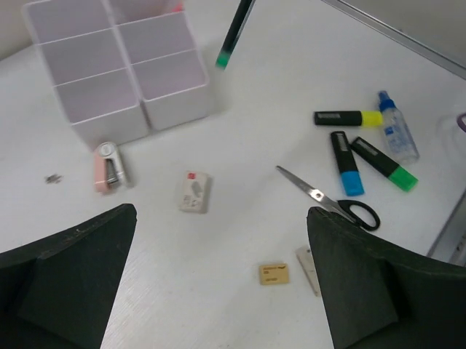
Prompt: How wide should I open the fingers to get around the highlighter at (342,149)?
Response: The highlighter at (342,149): about 0.024 meters.

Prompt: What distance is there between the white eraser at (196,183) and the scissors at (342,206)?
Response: 0.197 meters or so.

